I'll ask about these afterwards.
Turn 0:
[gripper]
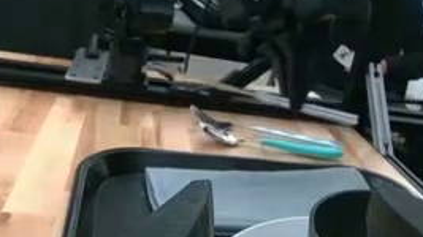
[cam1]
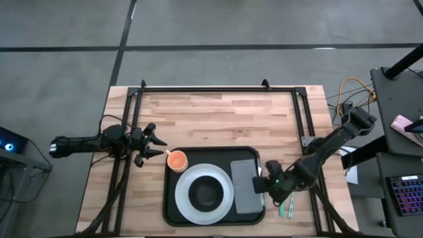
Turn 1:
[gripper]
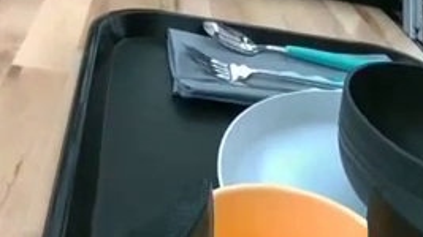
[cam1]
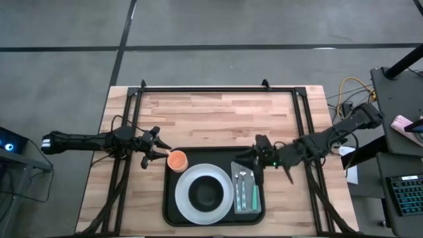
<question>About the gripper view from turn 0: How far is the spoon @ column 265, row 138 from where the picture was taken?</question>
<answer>0.694 meters</answer>
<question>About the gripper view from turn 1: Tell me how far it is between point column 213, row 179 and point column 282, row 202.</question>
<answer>0.145 meters</answer>
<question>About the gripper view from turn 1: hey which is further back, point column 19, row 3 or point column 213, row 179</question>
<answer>point column 19, row 3</answer>
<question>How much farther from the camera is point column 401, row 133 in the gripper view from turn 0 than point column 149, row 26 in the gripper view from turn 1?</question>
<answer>0.319 meters</answer>
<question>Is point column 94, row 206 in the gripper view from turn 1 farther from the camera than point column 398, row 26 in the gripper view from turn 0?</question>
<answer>no</answer>
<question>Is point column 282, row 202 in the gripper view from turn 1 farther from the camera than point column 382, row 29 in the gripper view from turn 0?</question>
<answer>no</answer>
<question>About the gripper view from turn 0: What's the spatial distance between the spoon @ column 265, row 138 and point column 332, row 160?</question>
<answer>0.094 meters</answer>
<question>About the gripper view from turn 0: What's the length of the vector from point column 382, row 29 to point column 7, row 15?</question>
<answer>1.116 meters</answer>
